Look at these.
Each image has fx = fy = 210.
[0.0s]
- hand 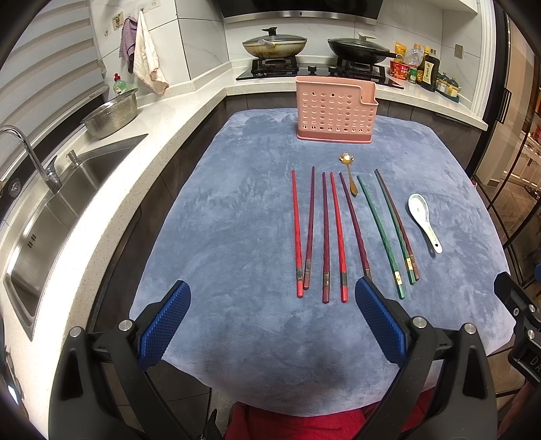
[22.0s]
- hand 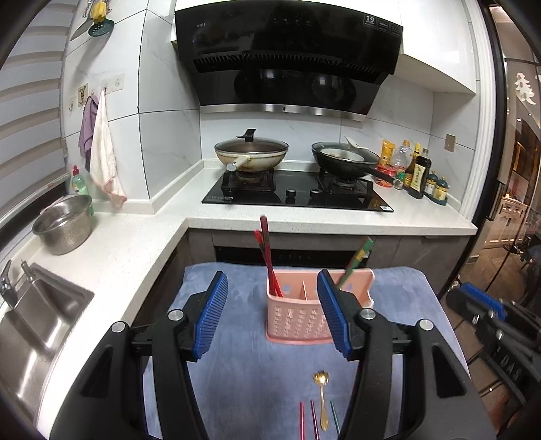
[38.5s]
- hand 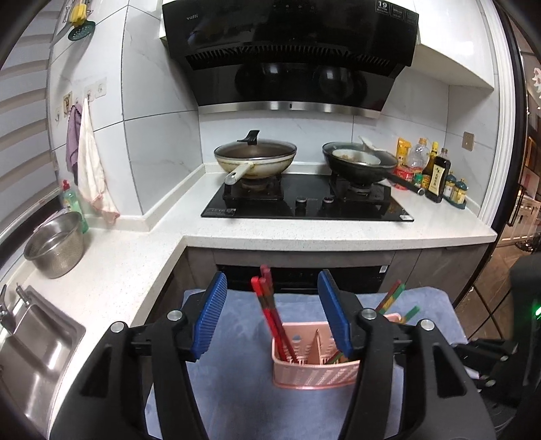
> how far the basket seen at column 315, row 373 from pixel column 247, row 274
18.7 inches
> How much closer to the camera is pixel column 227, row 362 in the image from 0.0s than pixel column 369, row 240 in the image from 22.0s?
4.4 inches
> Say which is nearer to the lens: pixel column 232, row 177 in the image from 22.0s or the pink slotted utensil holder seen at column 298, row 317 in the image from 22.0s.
the pink slotted utensil holder seen at column 298, row 317 in the image from 22.0s
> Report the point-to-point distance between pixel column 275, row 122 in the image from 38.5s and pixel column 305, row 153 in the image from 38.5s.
8.5 inches
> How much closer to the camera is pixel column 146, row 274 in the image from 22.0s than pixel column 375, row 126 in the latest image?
19.8 inches
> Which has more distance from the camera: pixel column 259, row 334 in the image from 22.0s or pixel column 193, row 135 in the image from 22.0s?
pixel column 193, row 135 in the image from 22.0s
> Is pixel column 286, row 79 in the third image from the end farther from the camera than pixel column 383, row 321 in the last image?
yes
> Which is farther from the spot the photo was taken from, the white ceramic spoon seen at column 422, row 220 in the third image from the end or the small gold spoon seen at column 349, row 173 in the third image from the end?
the small gold spoon
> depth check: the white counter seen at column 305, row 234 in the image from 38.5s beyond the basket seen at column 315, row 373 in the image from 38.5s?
yes
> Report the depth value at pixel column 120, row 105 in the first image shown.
20.3 inches
